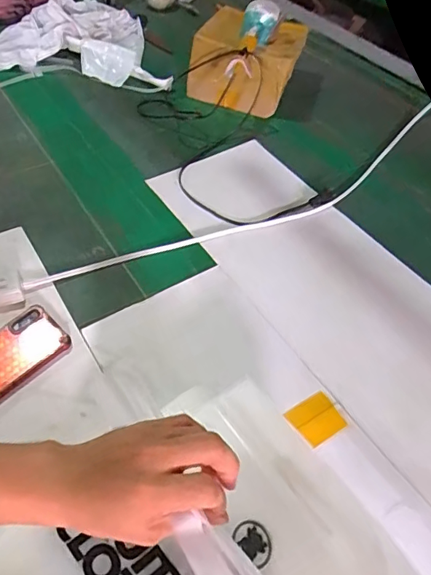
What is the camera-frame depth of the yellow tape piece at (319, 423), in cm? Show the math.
Opposite edges: (298, 432), (335, 405)
True size parallel to the image plane: about 5.5 cm
Apparent size = sqrt((335 - 298)^2 + (432 - 405)^2) = 46 px
Focal length: about 480 px
Distance = focal length * true size / apparent size = 480 * 5.5 / 46 = 57.4 cm
